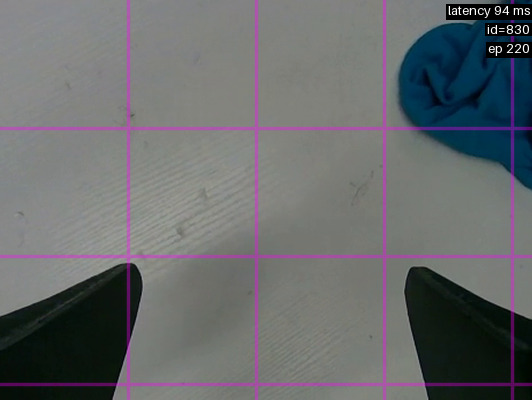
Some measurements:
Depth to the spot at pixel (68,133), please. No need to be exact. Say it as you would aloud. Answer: Three hundred five millimetres
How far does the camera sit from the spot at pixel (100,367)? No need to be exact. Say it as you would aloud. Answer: One hundred twenty-two millimetres
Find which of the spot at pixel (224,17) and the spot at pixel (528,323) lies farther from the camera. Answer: The spot at pixel (224,17)
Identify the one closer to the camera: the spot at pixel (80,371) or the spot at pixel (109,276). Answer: The spot at pixel (80,371)
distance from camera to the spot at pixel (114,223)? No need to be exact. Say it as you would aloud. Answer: Three hundred three millimetres
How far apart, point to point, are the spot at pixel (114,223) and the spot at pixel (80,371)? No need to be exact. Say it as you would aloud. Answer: Two hundred three millimetres
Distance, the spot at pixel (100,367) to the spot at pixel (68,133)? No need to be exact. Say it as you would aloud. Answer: Two hundred twenty-one millimetres
